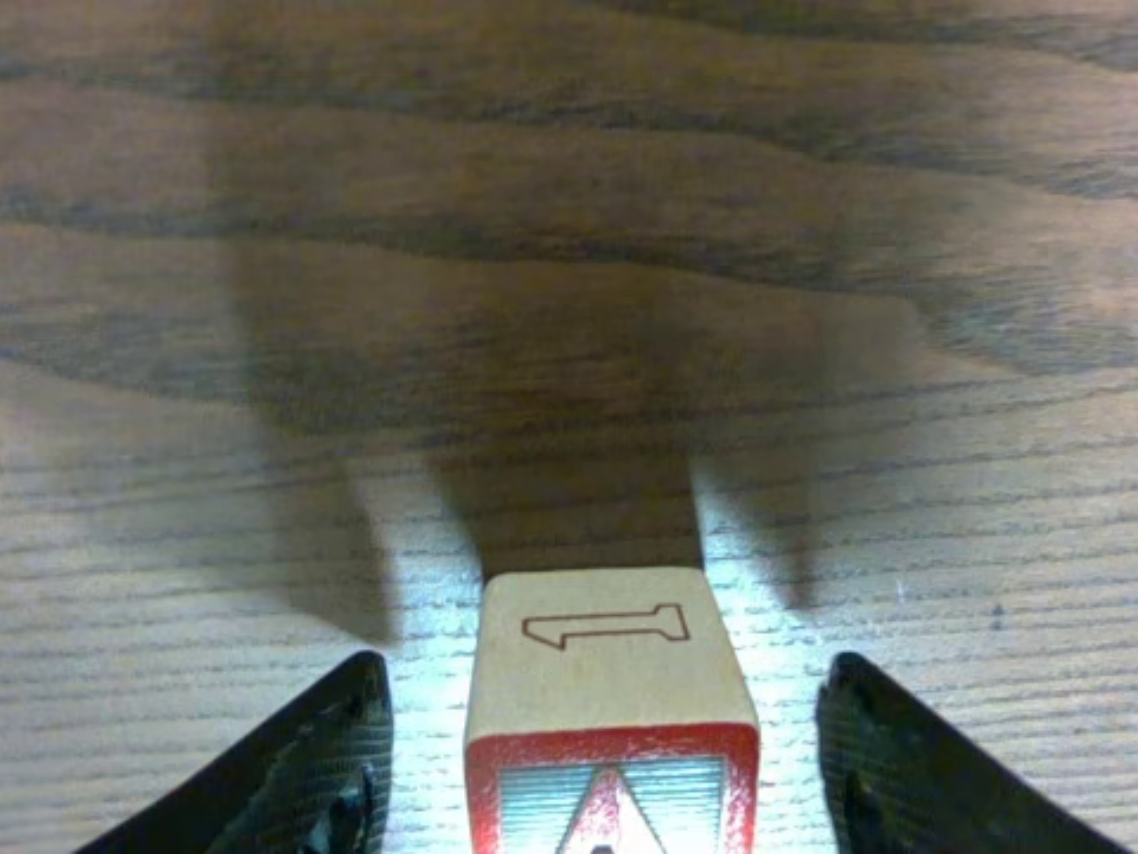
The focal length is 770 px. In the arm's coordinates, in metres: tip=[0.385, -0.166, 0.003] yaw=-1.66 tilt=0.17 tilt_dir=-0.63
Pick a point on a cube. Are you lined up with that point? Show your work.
Cube: at (610, 719)
Going straight down, the gripper lands at: (590, 700)
Offset right in the picture ≈ 0.001 m
Offset up in the picture ≈ 0.012 m, ignoring height (the point only appears below the landing spot because of the viewpoint)
Picture right, in the arm's axes = (cos(yaw), sin(yaw)) = (cos(-1.66), sin(-1.66)) = (-0.089, -0.996)
Picture up, in the arm's axes = (-sin(yaw), cos(yaw)) = (0.996, -0.089)
Move = offset right * picture right + offset up * picture up = 0.001 * (-0.089, -0.996) + 0.012 * (0.996, -0.089) = (0.012, -0.002) m
New position = tip + move = (0.385, -0.166) + (0.012, -0.002) = (0.397, -0.168) m
Distance to move = sqrt(0.012^2 + (-0.002)^2) = 0.012 m
Lined up (within 0.02 m)? 0.012 < 0.02, so yes
